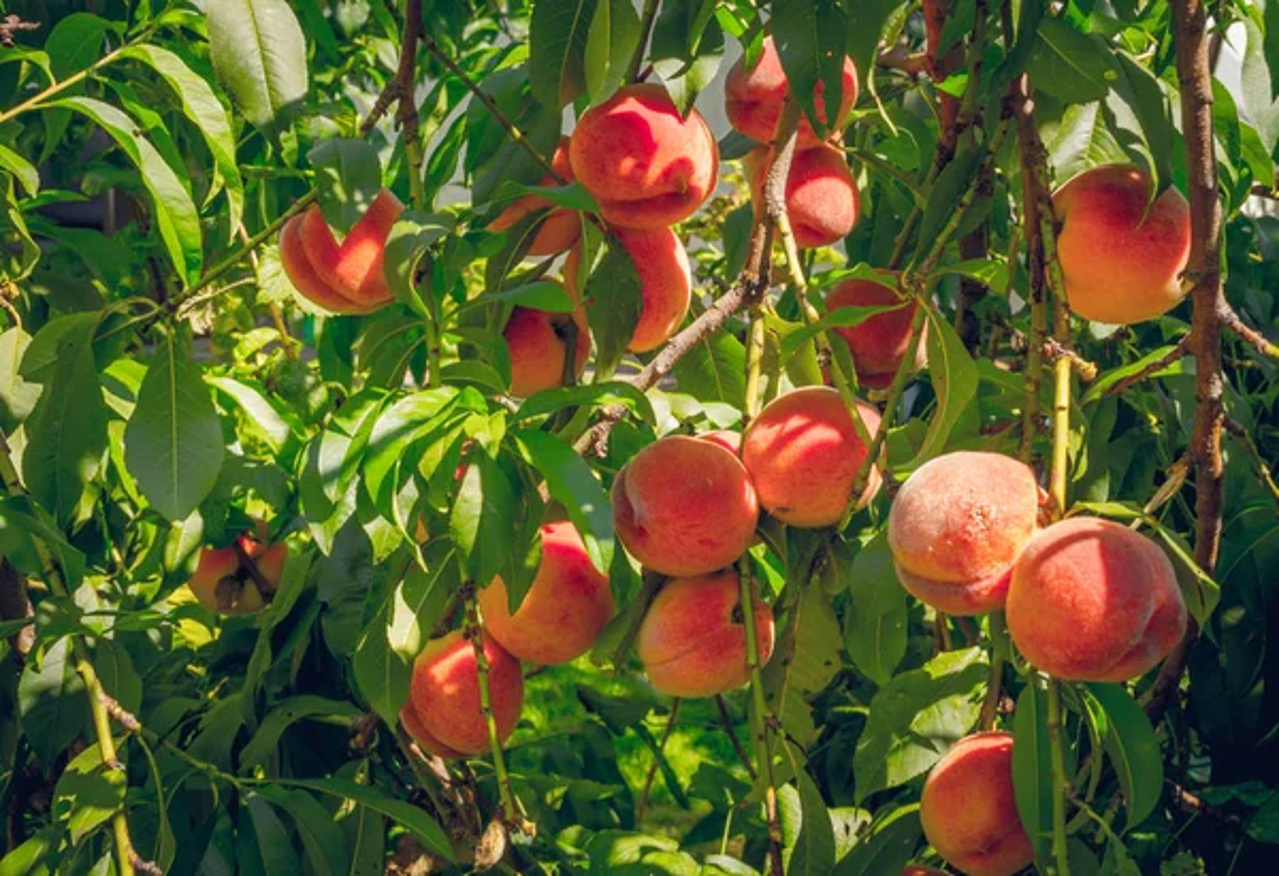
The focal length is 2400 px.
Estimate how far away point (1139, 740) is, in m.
1.10
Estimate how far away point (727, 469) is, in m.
1.12
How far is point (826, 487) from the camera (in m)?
1.12
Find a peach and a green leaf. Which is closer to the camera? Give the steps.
Peach: at (1094, 602), depth ≈ 99.5 cm
Green leaf: at (173, 435), depth ≈ 112.3 cm
Depths: 99.5 < 112.3
Closer to the camera: peach
